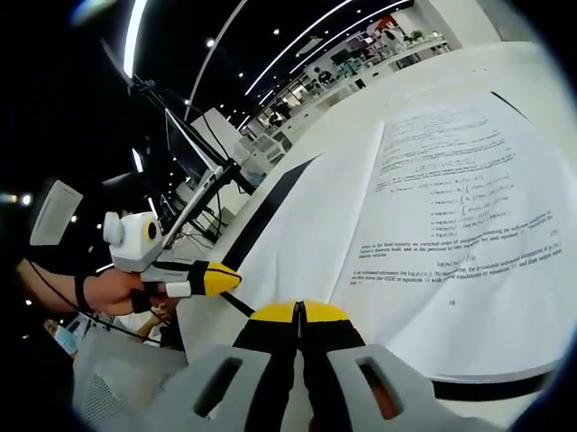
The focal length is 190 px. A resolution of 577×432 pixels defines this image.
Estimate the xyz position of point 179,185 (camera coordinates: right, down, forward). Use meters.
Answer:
(-3.506, -1.050, 4.945)

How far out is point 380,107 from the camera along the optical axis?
35.1 cm

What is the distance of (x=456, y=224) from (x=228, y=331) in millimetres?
230

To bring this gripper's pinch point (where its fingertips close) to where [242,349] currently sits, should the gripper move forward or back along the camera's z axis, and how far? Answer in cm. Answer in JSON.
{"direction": "back", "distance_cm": 6.7}

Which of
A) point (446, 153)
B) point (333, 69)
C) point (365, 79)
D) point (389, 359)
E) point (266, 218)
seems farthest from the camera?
point (333, 69)

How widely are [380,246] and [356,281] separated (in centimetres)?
2.8

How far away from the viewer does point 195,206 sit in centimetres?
44.0

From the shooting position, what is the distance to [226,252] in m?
0.369

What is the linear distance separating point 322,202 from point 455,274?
0.550 ft

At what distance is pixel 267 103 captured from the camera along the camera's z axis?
4.844 metres

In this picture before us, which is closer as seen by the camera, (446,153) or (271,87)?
(446,153)

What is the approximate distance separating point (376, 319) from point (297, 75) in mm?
6402

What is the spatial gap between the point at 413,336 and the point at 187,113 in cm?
489.2

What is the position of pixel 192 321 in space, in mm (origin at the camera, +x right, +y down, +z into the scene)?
(-180, 176, 262)

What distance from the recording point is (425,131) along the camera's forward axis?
0.158 metres

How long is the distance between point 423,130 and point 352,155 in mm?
110

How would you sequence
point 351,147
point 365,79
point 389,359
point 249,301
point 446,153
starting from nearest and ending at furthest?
point 389,359 < point 446,153 < point 249,301 < point 351,147 < point 365,79

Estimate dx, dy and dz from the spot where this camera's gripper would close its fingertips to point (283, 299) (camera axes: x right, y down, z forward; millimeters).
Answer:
(-14, 3, 21)

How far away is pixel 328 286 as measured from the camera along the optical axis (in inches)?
4.89

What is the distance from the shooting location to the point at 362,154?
0.756 feet

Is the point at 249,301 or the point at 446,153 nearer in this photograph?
the point at 446,153

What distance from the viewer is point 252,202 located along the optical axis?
505mm

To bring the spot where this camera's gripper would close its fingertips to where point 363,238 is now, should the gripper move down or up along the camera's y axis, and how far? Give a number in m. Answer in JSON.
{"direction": "up", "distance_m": 0.049}

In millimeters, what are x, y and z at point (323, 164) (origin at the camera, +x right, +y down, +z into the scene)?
(48, -98, 319)

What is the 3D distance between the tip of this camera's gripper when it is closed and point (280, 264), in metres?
0.069

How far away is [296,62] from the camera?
4362 mm

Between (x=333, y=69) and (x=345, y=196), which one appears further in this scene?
(x=333, y=69)
